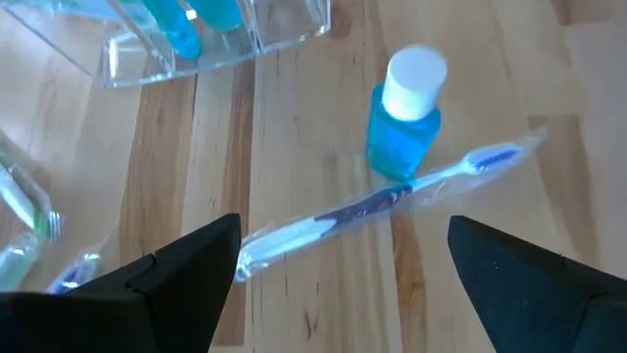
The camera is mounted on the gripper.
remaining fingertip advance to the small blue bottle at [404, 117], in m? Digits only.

0.042

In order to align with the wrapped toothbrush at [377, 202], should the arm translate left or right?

right

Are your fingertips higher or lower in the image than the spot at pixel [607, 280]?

higher

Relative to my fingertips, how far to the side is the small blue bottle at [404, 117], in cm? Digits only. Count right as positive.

2.8

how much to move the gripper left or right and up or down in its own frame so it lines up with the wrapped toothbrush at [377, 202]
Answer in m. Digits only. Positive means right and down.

[0.028, 0.025]

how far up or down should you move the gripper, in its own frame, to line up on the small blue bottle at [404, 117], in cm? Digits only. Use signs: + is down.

-3.4

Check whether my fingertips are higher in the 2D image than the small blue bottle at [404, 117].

no

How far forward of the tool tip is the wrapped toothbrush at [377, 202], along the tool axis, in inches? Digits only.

3.3

